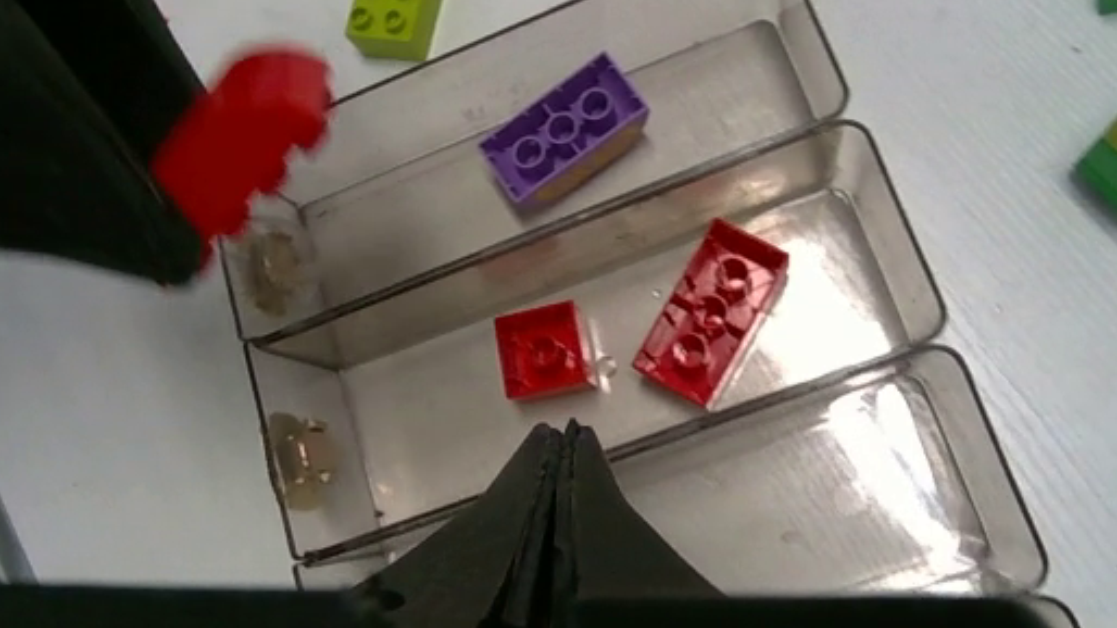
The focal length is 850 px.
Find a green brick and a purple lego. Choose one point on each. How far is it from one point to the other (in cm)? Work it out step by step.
Green brick: pixel (1105, 170), depth ≈ 29.8 cm
Purple lego: pixel (592, 116), depth ≈ 33.3 cm
Difference across the image ≈ 18.4 cm
Depth difference = 33.3 − 29.8 = 3.5 cm
Total distance = √(difference across the image² + depth difference²) = √(18.4² + 3.5²) = 18.7 cm
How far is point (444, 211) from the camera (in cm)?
36.5
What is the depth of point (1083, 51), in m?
0.323
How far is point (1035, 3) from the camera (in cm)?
33.0
